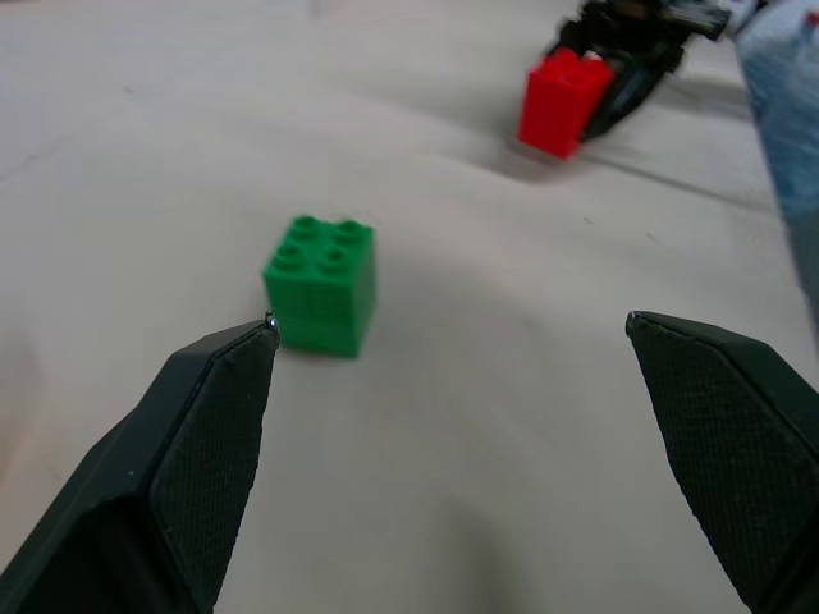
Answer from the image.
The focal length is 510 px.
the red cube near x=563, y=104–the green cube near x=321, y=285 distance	16.3 centimetres
